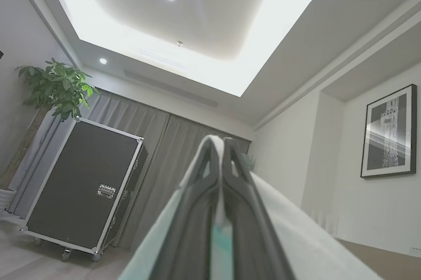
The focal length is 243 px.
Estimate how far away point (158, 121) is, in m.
3.840
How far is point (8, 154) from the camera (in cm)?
279.6
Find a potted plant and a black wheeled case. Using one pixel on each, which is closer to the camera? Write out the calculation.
Potted plant: at (55, 87), depth ≈ 274.8 cm
Black wheeled case: at (85, 185), depth ≈ 232.9 cm
Depths: 232.9 < 274.8
Closer: black wheeled case
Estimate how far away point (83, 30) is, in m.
2.973
